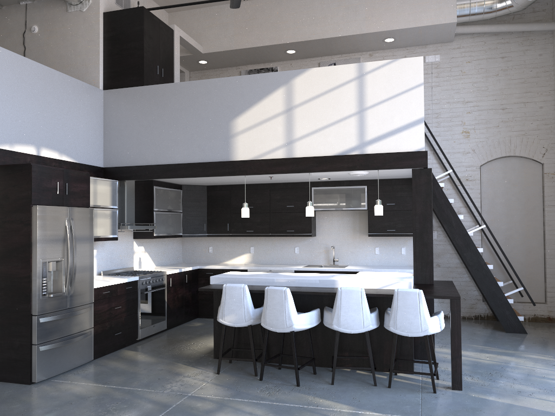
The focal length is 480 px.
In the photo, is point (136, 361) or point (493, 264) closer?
point (136, 361)

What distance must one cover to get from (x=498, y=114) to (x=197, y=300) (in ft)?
19.1

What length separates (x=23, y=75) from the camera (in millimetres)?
5449

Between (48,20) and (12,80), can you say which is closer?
(12,80)

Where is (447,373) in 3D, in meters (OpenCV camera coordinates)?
(1.77, 1.64, 4.98)

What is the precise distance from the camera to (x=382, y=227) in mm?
7598

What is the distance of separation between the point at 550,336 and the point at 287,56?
6120mm

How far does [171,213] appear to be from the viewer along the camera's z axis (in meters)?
7.92

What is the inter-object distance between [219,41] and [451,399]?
6.73 metres

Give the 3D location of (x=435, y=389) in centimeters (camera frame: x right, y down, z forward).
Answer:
(144, 159, 439)

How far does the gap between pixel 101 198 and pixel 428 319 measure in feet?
13.9

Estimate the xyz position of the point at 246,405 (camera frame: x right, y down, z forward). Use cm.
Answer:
(-26, 163, 412)

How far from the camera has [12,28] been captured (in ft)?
23.9

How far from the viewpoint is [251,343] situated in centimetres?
496

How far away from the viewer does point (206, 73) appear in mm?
9360

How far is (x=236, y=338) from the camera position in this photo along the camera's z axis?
18.2 ft

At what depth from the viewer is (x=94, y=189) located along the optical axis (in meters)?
6.07

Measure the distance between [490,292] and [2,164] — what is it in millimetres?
6413

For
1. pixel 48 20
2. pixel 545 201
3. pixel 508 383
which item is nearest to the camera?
pixel 508 383

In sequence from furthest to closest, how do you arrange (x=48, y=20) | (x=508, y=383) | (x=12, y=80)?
(x=48, y=20), (x=12, y=80), (x=508, y=383)

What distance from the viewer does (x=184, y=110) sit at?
21.1 feet

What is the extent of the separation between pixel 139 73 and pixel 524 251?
6.52 m
